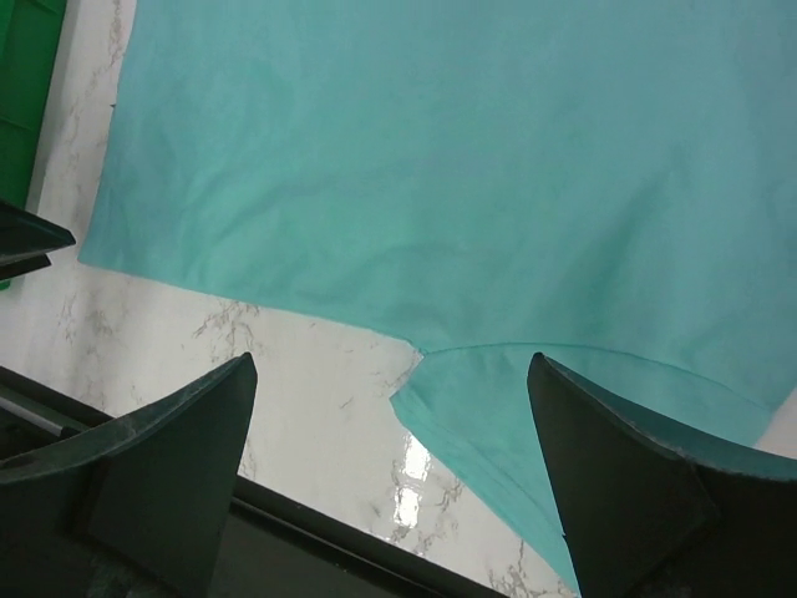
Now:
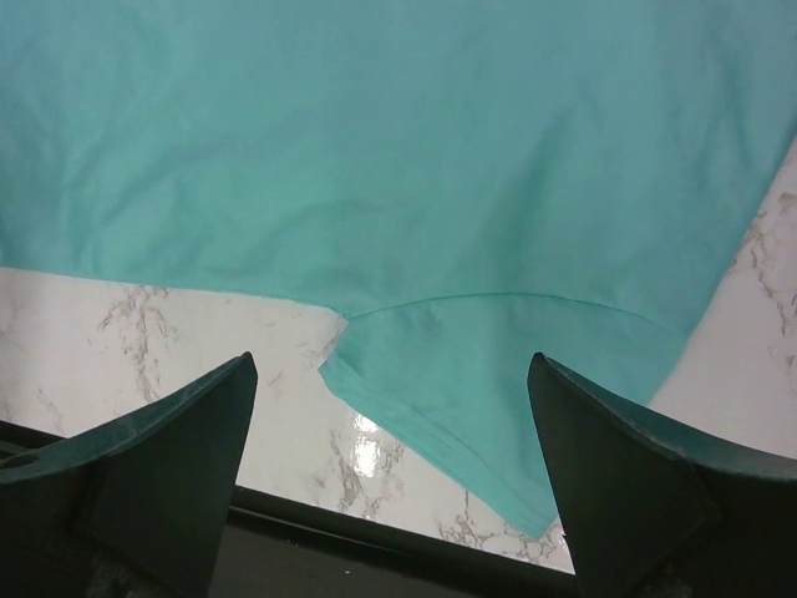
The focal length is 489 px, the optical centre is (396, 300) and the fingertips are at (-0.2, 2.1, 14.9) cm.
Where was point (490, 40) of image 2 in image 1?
[586, 108]
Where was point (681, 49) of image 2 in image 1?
[782, 126]
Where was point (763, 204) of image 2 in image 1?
out of view
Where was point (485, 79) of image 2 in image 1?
[578, 143]
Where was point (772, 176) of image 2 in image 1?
out of view
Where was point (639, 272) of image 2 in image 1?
[723, 339]
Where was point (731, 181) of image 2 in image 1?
out of view
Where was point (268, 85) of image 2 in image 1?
[374, 135]
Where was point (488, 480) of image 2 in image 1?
[546, 533]
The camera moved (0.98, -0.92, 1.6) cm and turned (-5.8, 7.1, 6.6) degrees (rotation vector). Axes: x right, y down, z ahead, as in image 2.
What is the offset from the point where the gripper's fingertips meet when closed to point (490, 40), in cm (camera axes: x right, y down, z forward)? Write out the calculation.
Same point in image 1: (586, 108)
Lens distortion: small, but the point shifts too little to triangulate reliably
Estimated depth ≈ 26.7 cm
Right of the camera = (x - centre x) · depth / focal length = (490 - 396) · 26.7 / 489 = 5.1 cm
Down from the camera = (y - centre y) · depth / focal length = (40 - 300) · 26.7 / 489 = -14.2 cm
From the fingertips = (right, down, depth) - fingertips = (5.1, -14.2, 26.7) - (-0.2, 2.1, 14.9) = (5.3, -16.3, 11.8) cm
Would the fingertips close on that exact spot? no
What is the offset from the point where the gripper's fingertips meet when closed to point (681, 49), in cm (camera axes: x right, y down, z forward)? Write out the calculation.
Same point in image 1: (782, 126)
Lens distortion: small
Without the rotation = (782, 126) rotated by (5.8, -7.1, -6.6) degrees = (683, 46)
Parallax in y = 46 - 49 = -3 px, too small to triangulate
Estimated depth ≈ 24.0 cm
Right of the camera ≈ 14.2 cm
Down from the camera ≈ -12.5 cm
From the fingertips = (right, down, depth) - fingertips = (14.2, -12.5, 24.0) - (-0.2, 2.1, 14.9) = (14.4, -14.6, 9.1) cm
Would the fingertips close on that exact spot? no
